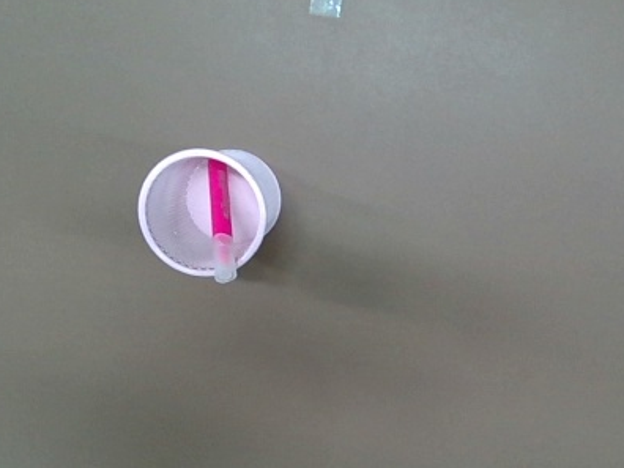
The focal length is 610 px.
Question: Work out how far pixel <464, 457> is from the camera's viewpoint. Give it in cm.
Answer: 55.6 cm.

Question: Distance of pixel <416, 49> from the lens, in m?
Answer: 0.496 m.

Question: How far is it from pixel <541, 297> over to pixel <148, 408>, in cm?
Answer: 37.5 cm.

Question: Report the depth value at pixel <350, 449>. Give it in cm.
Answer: 56.5 cm.

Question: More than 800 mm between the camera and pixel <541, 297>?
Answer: No.

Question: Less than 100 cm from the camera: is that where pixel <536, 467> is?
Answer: Yes.

